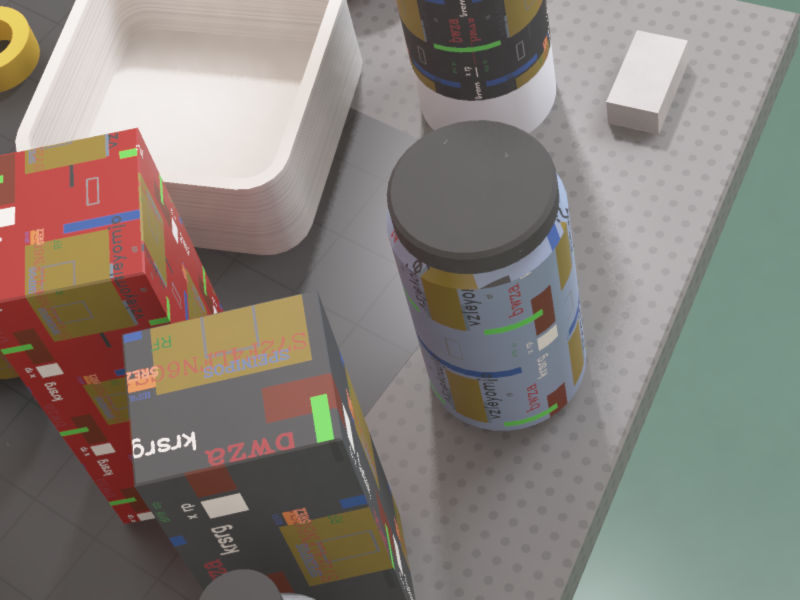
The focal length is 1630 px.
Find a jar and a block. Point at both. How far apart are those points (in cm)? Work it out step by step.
Jar: pixel (488, 272), depth ≈ 67.8 cm
Block: pixel (647, 82), depth ≈ 86.9 cm
Offset across the image ≈ 14.1 cm
Depth offset = 86.9 − 67.8 = 19.1 cm
Distance = √(offset across the image² + depth offset²) = √(14.1² + 19.1²) = 23.7 cm
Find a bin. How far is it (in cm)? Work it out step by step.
Position in the image: (211, 105)
Edges: (52, 53), (337, 145)
Apparent size = √((337 − 52)² + (145 − 53)²) = 299 px
Physical size ≈ 16.3 cm
Distance from the camera = focal length × physical size / apparent size = 1630 × 16.3 / 299 = 88.9 cm
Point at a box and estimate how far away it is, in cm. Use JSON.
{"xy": [91, 288], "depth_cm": 62.9}
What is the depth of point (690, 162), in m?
0.860
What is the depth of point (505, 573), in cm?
75.2
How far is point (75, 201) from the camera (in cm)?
65.0
